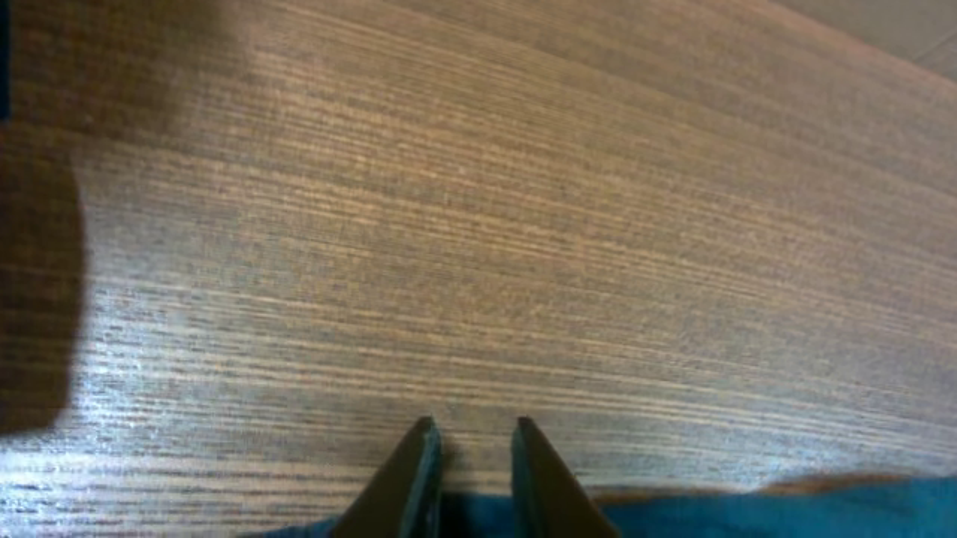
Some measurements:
Measured from the fingertips in the gripper frame, the navy cloth at (902,508) lies 12.6 centimeters to the right, 5.4 centimeters down and 2.6 centimeters forward.
